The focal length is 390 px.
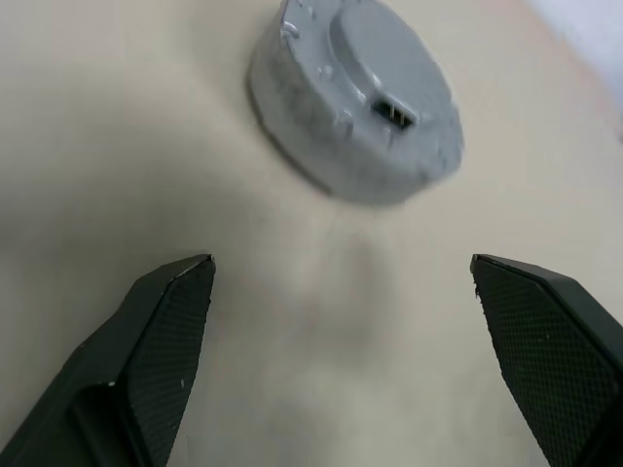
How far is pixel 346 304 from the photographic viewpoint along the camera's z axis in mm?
122

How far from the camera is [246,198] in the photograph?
4.54 inches

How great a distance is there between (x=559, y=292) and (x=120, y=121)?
4.25 inches

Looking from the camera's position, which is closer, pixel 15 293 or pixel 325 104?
pixel 15 293

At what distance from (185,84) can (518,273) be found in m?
0.104

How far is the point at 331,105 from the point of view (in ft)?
0.349

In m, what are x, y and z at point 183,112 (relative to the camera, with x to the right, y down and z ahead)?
(-0.037, -0.036, 0.111)

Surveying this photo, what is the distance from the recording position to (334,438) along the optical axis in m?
0.103

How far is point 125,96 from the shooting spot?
4.04 inches

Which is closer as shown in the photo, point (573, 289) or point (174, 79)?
point (573, 289)

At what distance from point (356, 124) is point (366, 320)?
0.200ft

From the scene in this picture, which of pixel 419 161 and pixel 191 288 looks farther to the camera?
pixel 419 161

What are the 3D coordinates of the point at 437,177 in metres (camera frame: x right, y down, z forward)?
(0.043, -0.020, 0.130)

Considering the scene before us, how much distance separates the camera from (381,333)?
124 millimetres

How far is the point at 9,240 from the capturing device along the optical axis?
0.077 m

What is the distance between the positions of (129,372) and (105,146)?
62 mm

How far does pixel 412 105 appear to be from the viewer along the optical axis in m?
0.118

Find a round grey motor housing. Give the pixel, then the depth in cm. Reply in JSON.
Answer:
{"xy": [302, 146], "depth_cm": 12.0}
